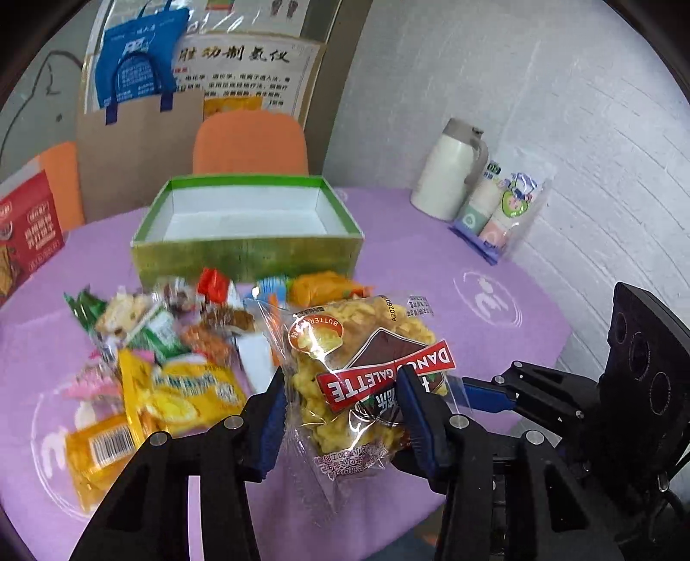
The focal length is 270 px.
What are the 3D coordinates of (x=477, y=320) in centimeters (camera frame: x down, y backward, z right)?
(2.6, -37.4, 20.1)

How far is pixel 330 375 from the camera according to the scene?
0.108 meters

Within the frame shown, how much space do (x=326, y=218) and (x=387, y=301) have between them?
1.086 ft

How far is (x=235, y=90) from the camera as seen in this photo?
0.706 metres

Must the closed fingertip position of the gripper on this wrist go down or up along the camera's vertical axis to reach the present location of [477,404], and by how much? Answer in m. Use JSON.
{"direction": "down", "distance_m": 0.029}

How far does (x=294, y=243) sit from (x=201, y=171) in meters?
0.541

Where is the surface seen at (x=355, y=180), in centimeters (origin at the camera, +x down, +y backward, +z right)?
(-50.0, -100.3, 3.5)

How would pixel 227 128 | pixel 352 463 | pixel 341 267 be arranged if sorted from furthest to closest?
pixel 227 128 → pixel 341 267 → pixel 352 463

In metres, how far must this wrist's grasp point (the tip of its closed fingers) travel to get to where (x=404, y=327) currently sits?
0.039

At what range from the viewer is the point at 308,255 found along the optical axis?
12.29 inches

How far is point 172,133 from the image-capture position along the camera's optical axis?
1.778 ft

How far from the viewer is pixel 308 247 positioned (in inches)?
11.96

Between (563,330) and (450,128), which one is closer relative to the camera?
(563,330)

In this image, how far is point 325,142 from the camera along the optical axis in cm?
107.9

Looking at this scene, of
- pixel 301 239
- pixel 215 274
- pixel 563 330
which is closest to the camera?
pixel 215 274

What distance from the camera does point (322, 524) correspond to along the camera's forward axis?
15.1 cm

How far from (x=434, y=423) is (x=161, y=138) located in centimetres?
90.0

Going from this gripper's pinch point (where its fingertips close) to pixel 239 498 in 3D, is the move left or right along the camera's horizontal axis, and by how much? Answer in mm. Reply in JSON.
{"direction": "left", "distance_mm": 25}

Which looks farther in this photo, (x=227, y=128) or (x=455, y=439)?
(x=227, y=128)

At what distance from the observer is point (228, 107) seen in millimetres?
743

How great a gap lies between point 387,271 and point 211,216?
0.315 meters

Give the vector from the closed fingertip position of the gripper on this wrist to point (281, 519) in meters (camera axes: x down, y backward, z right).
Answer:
(0.128, -0.016, -0.049)

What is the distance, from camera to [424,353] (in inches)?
5.36

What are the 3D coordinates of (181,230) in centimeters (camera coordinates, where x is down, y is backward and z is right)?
(-11.8, -35.8, -26.6)

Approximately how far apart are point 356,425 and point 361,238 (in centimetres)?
25.0

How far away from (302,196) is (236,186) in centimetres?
12.4
